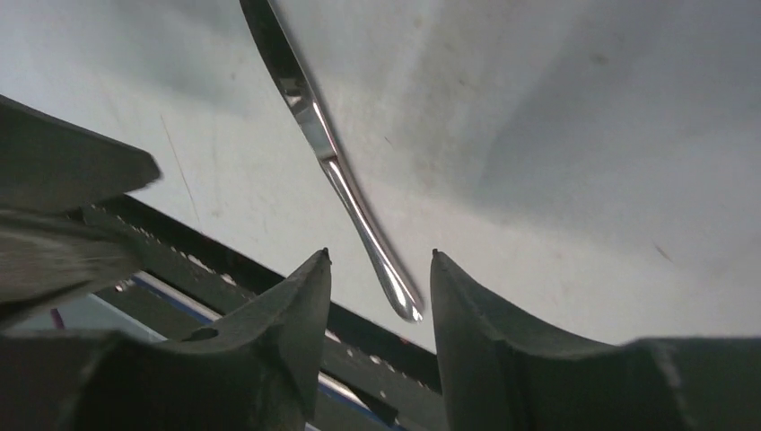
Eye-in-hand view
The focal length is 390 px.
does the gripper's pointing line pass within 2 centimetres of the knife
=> No
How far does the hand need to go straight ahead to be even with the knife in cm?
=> ~6.9 centimetres
